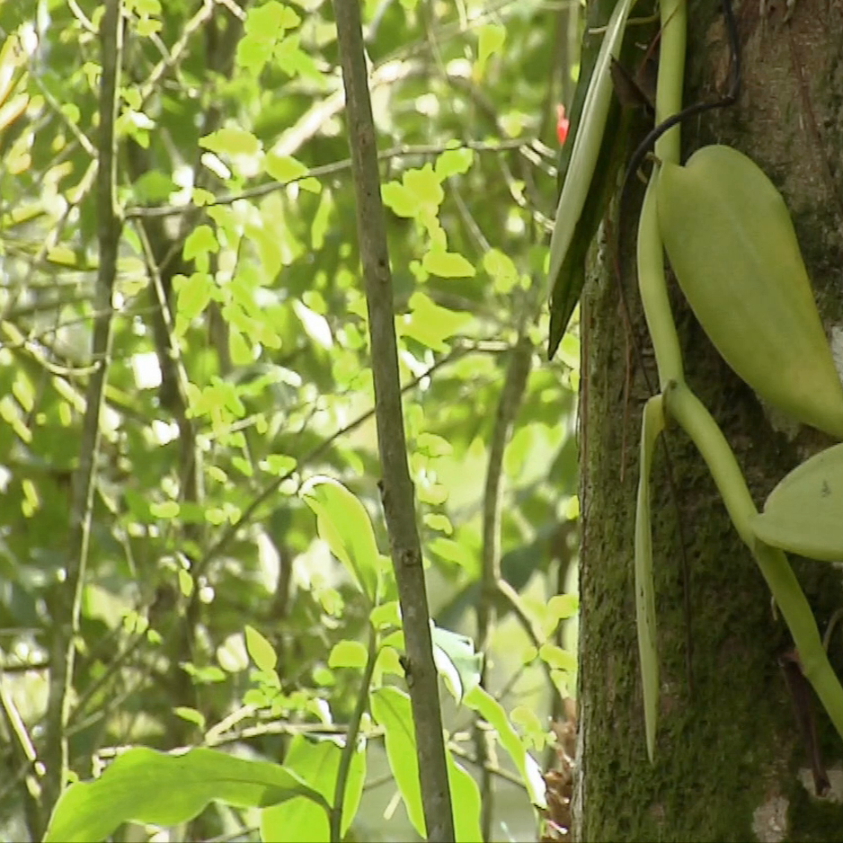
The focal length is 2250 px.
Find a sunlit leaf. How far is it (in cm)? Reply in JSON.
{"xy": [346, 531], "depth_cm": 178.0}
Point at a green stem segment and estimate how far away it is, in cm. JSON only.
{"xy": [778, 584], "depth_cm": 109.1}
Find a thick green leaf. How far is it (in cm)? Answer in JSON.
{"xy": [587, 165], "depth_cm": 119.7}
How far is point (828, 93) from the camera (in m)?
1.190
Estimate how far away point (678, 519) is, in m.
1.198
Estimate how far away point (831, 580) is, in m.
1.143
